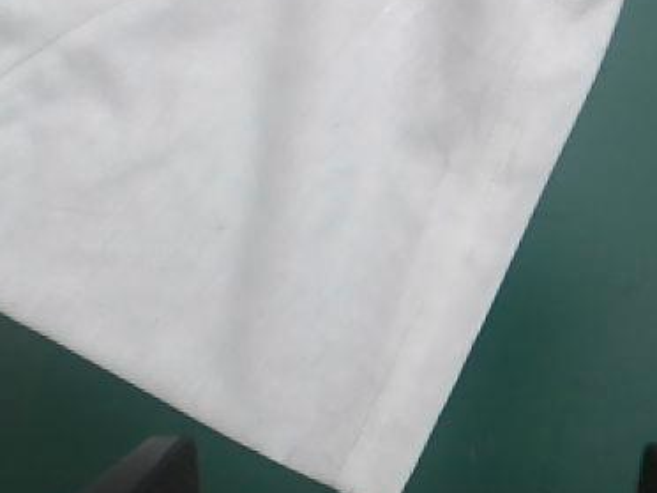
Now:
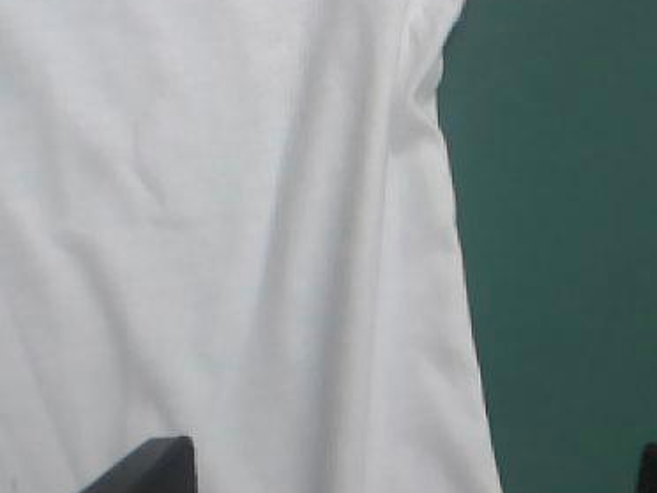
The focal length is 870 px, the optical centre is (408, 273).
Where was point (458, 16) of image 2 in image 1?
out of view
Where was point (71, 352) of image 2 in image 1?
out of view
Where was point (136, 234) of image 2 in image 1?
out of view
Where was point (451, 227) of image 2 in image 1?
out of view
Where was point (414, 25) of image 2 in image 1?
out of view
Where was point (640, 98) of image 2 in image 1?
out of view
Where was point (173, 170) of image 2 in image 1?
out of view
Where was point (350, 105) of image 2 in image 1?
out of view
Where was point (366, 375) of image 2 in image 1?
out of view
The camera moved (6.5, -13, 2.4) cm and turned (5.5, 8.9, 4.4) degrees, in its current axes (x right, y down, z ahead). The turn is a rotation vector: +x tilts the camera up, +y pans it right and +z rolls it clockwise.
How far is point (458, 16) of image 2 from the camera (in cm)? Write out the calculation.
In image 1: out of view, so can't triangulate
Depth ≈ 25.2 cm
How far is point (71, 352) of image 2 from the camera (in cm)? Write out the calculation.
In image 1: out of view, so can't triangulate
Depth ≈ 23.9 cm
